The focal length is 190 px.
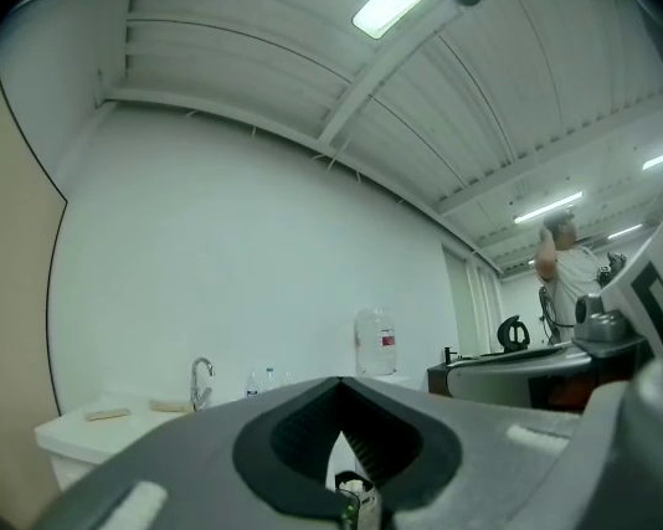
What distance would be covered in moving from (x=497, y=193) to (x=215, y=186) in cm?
300.9

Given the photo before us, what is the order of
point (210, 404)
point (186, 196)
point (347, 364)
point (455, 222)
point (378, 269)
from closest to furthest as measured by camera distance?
point (210, 404) → point (186, 196) → point (347, 364) → point (378, 269) → point (455, 222)

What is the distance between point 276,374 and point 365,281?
3.017 feet

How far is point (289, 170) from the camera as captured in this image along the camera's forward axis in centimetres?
138.7

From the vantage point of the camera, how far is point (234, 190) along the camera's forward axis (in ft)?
3.589

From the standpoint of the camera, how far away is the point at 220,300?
86.7 cm

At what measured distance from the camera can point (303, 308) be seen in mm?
1099

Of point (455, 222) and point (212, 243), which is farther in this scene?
point (455, 222)

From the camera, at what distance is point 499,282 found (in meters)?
3.706

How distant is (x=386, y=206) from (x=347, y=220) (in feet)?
2.190

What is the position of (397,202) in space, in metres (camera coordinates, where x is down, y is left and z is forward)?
(-0.746, -0.778, 2.113)

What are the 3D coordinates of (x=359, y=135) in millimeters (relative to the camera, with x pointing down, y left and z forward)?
(-1142, -236, 1489)

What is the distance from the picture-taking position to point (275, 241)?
114.1cm

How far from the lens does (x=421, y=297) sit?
1809 mm

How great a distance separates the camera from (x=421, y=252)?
206.5 cm

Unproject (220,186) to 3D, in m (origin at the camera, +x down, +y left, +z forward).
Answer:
(-0.501, 0.691, 1.051)

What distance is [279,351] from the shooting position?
0.940m

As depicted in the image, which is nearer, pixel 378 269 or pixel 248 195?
pixel 248 195

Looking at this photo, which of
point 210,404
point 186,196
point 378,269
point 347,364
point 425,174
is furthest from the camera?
point 425,174

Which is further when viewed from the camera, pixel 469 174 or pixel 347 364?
pixel 469 174

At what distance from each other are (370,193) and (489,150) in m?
1.336

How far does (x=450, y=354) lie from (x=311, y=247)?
186.9 cm

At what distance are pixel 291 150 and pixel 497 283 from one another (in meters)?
5.022
